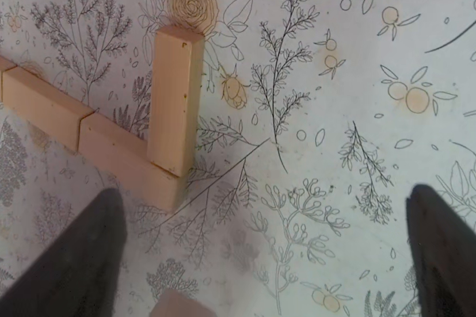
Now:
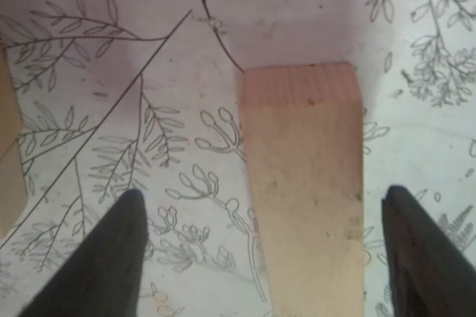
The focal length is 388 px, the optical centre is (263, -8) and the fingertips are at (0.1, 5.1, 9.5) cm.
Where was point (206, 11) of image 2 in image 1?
[275, 140]
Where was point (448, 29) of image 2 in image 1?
[375, 182]
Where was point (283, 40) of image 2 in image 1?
[304, 163]
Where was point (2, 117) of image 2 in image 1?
[188, 158]
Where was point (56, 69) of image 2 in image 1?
[213, 144]
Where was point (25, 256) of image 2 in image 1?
[171, 232]
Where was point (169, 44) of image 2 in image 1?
[258, 149]
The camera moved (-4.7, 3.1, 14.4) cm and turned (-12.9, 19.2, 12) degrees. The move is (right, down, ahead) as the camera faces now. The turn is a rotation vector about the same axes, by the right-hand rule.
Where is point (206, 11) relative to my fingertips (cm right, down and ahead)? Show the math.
In image 1: (275, 140)
Lens distortion: small, but non-square pixels can throw off triangulation
Estimated depth ≈ 10.0 cm
Right of the camera = (x − centre x) × depth ÷ focal length = (206 − 263) × 10.0 ÷ 388 = -1.5 cm
Down from the camera = (y − centre y) × depth ÷ focal length = (11 − (-8)) × 10.0 ÷ 388 = 0.5 cm
From the fingertips = (right, down, depth) − fingertips = (-1.5, 0.5, 10.0) − (0.1, 5.1, 9.5) = (-1.6, -4.6, 0.5) cm
Would the fingertips close on that exact spot? no
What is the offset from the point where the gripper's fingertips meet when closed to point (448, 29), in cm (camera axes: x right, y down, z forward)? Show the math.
In image 1: (375, 182)
Lens distortion: small
With the camera's turn undone = (375, 182) rotated by (12.9, -19.2, -12) degrees = (263, 66)
Parallax in x = 263 − 448 = -185 px
Pixels from centre = 263 − 263 = 0 px
Depth = (focal length × move right − pixels from centre × move ahead) ÷ parallax = (388 × (-4.7) − 0 × 14.4) ÷ (-185) = (-1823.6 − 0) ÷ (-185) = -1823.6 ÷ (-185) = 9.9 cm
Right of the camera = (x − centre x) × depth ÷ focal length = (448 − 263) × 9.9 ÷ 388 = 4.7 cm
Down from the camera = (y − centre y) × depth ÷ focal length = (29 − (-8)) × 9.9 ÷ 388 = 0.9 cm
From the fingertips = (right, down, depth) − fingertips = (4.7, 0.9, 9.9) − (0.1, 5.1, 9.5) = (4.6, -4.2, 0.4) cm
Would the fingertips close on that exact spot? no
